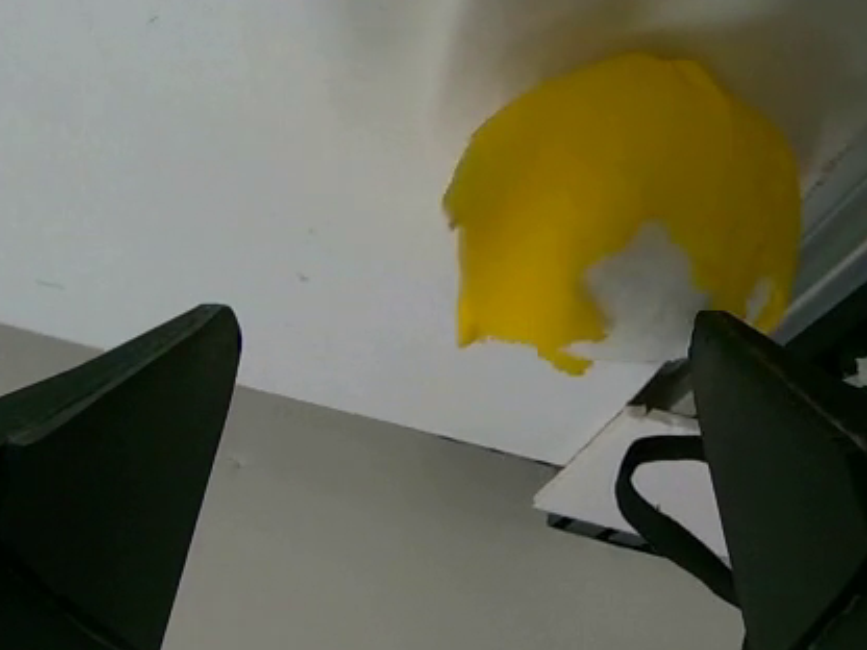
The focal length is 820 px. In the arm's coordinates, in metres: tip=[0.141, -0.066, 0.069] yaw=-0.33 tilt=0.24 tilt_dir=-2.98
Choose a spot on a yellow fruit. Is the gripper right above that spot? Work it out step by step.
Yellow fruit: at (622, 180)
Spot straight below the gripper: (481, 243)
Error right in the image ≈ 0.024 m
Error up in the image ≈ 0.019 m
Image right, in the arm's axes = (cos(yaw), sin(yaw)) = (cos(-0.33), sin(-0.33)) = (0.946, -0.324)
Image up, in the arm's axes = (-sin(yaw), cos(yaw)) = (0.324, 0.946)
Move = error right * image right + error up * image up = 0.024 * (0.946, -0.324) + 0.019 * (0.324, 0.946) = (0.029, 0.010) m
New position = tip + move = (0.141, -0.066) + (0.029, 0.010) = (0.170, -0.056) m
Length of the move = sqrt(0.029^2 + 0.010^2) = 0.031 m
Lined up (within 0.02 m)? 0.031 >= 0.02, so no
